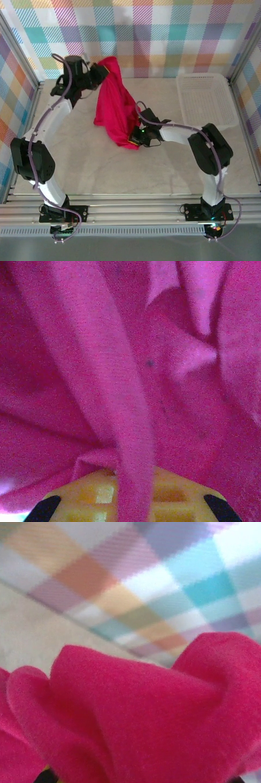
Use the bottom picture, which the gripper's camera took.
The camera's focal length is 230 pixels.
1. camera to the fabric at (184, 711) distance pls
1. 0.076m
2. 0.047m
1
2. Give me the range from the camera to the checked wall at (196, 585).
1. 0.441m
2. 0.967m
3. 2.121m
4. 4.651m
1
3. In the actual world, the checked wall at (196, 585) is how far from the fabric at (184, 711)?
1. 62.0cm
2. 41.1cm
2
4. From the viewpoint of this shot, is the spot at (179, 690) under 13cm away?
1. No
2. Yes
2
